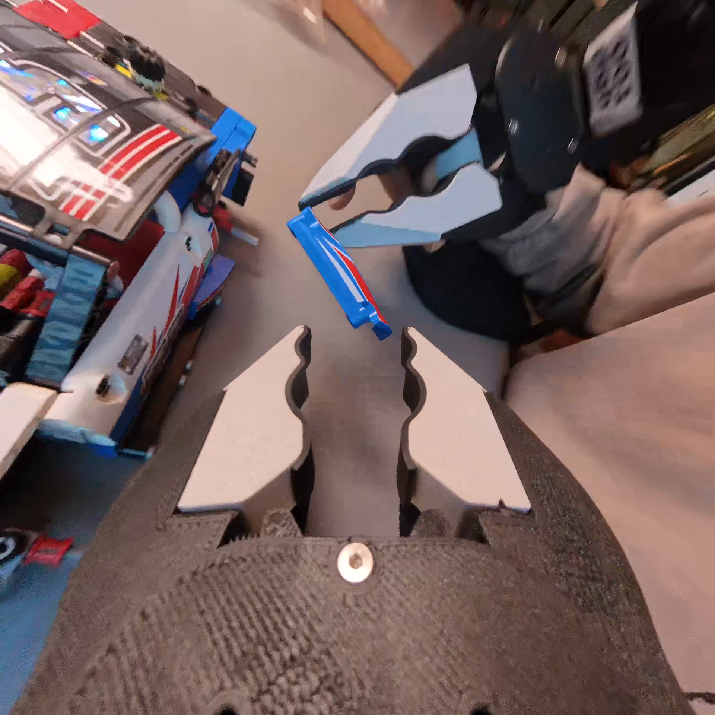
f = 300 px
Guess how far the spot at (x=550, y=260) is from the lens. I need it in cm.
Along the camera's viewing axis, the spot at (x=550, y=260) is 30.3 centimeters out.
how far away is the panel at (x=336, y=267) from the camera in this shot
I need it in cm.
The panel at (x=336, y=267) appears at a camera distance of 12.6 centimeters.
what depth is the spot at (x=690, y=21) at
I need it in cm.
The range from the camera to the spot at (x=690, y=21) is 10.6 centimeters.
